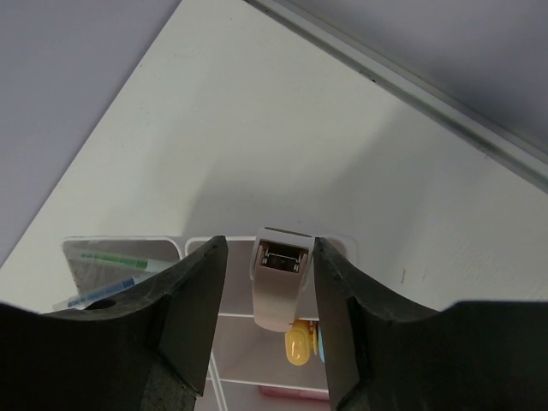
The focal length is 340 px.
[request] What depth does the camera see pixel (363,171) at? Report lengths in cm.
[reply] 30.4 centimeters.
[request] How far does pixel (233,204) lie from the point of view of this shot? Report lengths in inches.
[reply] 13.3 inches.
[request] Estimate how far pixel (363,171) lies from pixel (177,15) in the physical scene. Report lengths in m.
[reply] 0.274 meters.
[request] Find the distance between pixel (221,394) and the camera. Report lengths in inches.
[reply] 9.1 inches.
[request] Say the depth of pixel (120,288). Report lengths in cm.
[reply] 25.0 centimeters.
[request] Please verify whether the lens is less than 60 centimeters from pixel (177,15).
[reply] Yes.
